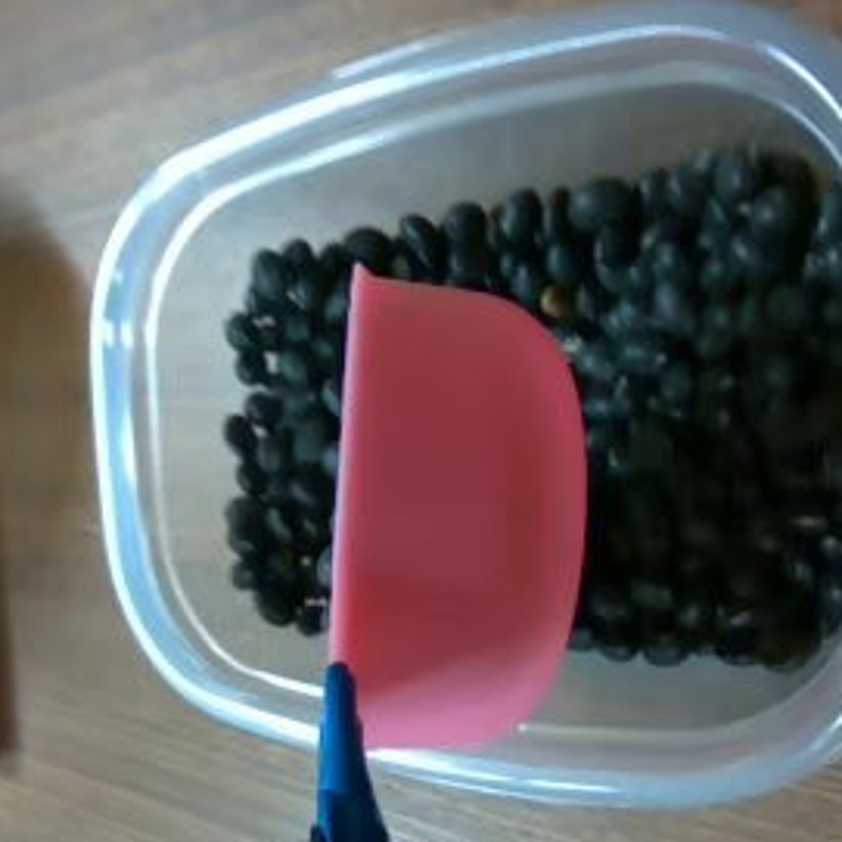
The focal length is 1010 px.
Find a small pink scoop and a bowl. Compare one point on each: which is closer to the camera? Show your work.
Small pink scoop: at (461, 414), depth: about 12.9 cm
Bowl: at (545, 97), depth: about 15.3 cm
Comparison: 12.9 < 15.3
Closer: small pink scoop
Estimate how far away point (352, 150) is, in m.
0.178
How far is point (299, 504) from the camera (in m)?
0.214
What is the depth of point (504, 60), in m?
0.148
